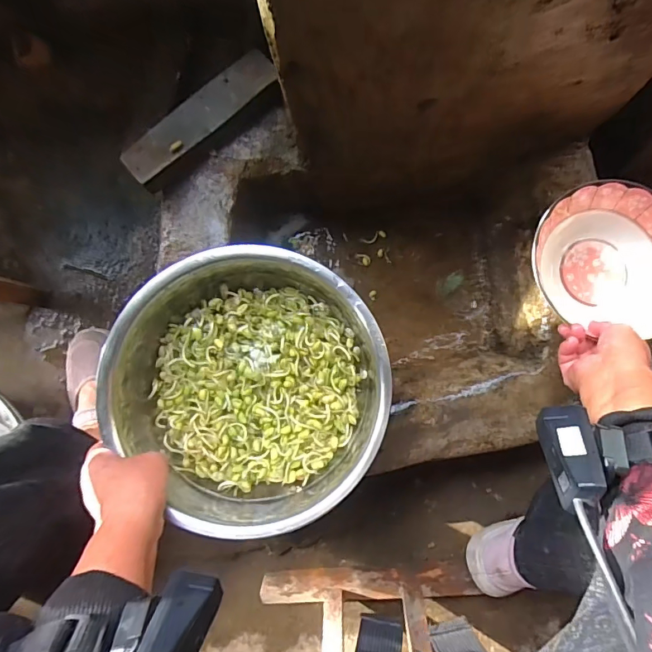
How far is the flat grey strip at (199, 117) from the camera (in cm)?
50.0
